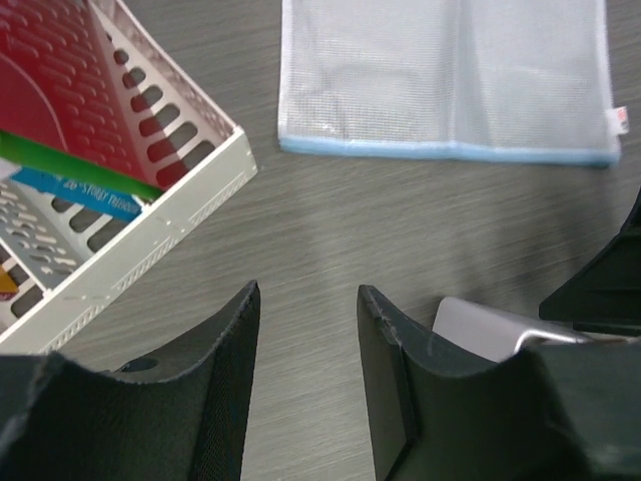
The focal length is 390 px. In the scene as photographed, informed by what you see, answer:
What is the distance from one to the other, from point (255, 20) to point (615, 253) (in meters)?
0.358

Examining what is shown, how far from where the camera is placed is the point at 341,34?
371 mm

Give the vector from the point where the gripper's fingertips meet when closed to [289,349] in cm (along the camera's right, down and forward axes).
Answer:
(-2.3, 7.2, 18.4)

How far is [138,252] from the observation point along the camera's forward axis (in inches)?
11.42

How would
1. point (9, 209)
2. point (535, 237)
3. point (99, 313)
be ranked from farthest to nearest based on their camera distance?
point (535, 237) > point (99, 313) > point (9, 209)

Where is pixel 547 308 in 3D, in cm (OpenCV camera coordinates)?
(16.7, 4.8, 28.9)

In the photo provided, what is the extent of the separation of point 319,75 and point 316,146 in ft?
0.234

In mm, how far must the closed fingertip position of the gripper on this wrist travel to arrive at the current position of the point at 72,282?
184

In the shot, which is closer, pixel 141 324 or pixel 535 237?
pixel 141 324

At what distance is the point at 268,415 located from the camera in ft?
1.068

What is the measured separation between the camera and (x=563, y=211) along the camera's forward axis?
363mm

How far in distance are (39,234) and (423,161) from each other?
322 millimetres

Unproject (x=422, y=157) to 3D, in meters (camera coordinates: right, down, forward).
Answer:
(0.092, -0.077, 0.358)

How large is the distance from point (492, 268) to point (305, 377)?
19.1cm

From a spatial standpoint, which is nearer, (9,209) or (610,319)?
(610,319)

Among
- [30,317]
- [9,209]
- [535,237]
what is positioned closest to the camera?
[30,317]

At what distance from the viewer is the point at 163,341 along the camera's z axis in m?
0.329

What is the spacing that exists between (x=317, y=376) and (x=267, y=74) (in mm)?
275

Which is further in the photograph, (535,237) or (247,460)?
(535,237)

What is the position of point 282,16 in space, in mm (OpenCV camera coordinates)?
(-37, -215, 370)

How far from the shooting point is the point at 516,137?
1.201 ft

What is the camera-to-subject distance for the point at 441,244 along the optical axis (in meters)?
0.352

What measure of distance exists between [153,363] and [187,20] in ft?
1.266

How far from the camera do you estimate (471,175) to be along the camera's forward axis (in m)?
0.362

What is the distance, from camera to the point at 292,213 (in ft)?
1.144

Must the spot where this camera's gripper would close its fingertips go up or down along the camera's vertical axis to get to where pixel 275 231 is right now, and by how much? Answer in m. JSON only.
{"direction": "up", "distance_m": 0.028}

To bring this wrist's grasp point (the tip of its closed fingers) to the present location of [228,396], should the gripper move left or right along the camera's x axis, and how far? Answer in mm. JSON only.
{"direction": "left", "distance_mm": 17}
